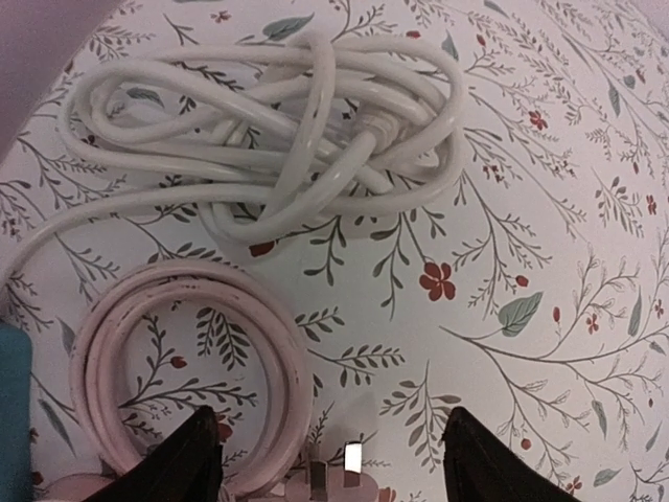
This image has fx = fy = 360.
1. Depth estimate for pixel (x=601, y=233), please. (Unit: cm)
Around 18.1 cm.
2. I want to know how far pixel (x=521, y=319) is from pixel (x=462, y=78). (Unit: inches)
About 4.7 in.
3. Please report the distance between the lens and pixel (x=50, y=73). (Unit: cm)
Close to 14.5 cm.
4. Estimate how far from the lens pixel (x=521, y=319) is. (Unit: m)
Pixel (x=521, y=319) sits about 0.161 m away.
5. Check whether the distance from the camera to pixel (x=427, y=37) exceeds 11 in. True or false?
False
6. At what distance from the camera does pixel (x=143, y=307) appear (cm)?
The camera is 13.2 cm from pixel (x=143, y=307).
